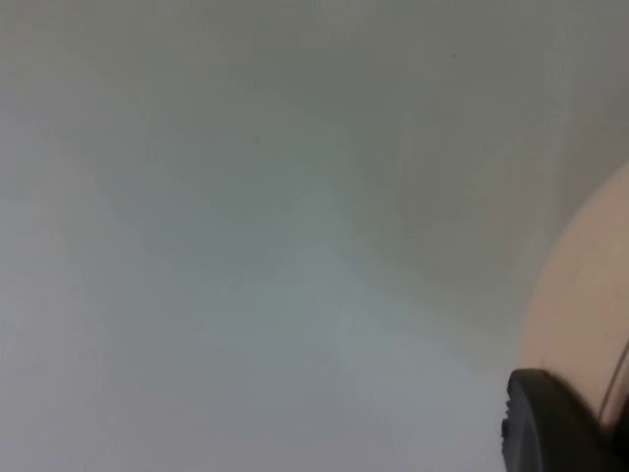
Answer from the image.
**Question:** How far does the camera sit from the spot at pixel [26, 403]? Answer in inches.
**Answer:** 8.7 in

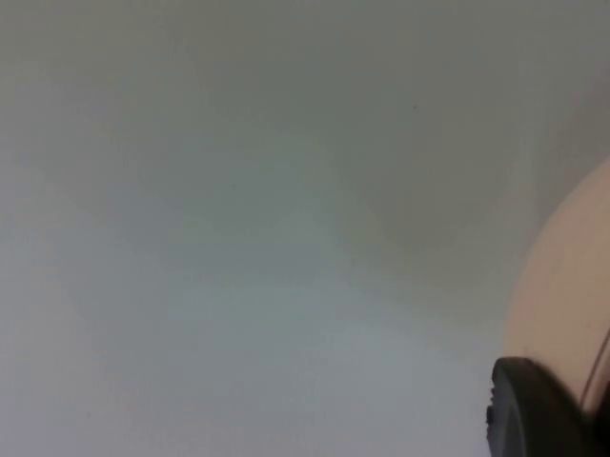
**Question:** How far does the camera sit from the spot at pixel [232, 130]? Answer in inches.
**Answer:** 8.1 in

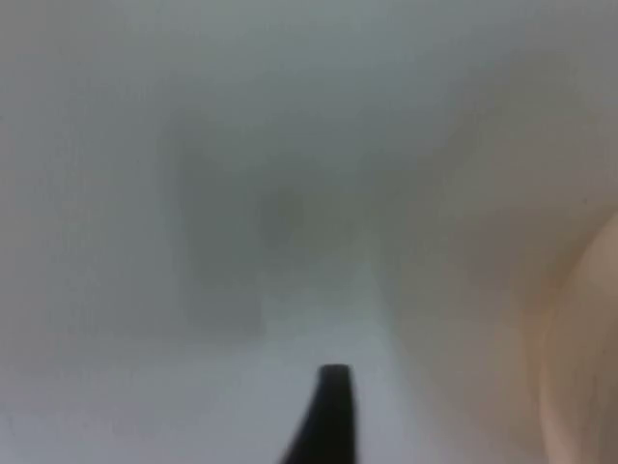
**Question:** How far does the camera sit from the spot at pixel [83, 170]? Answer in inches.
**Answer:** 4.8 in

